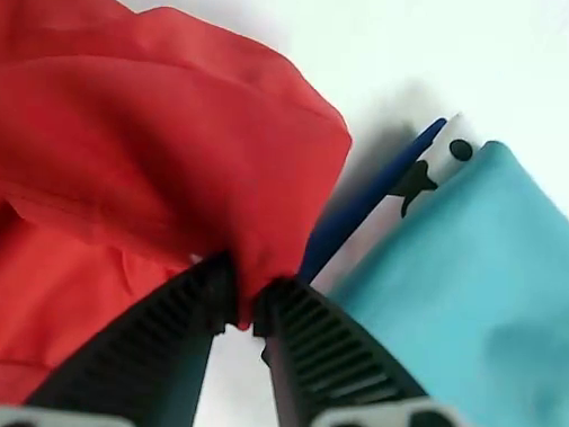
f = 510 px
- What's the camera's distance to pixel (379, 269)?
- 215mm
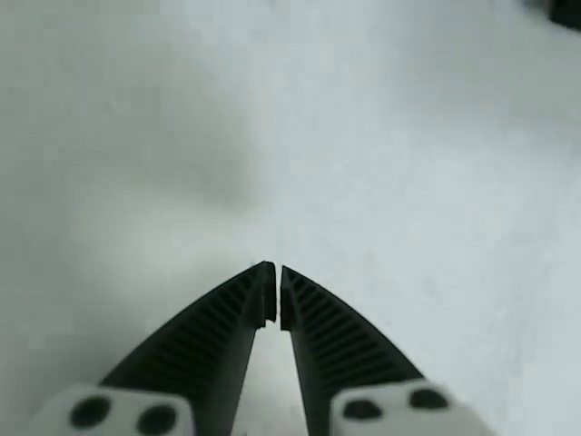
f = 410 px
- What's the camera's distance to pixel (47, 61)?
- 139mm
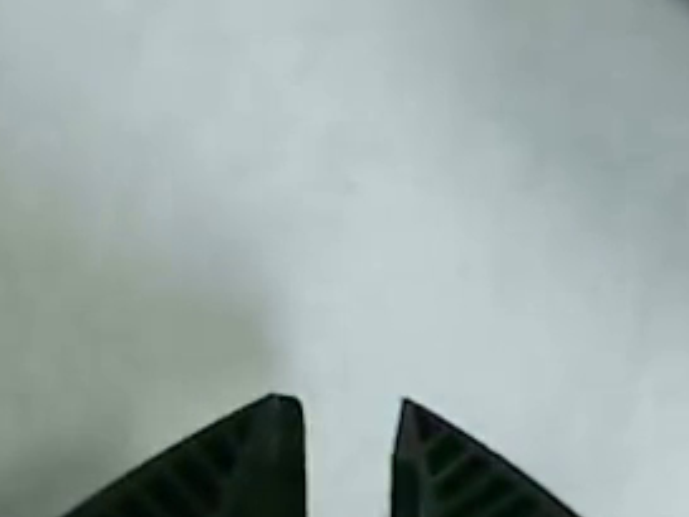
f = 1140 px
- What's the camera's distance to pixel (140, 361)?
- 134mm
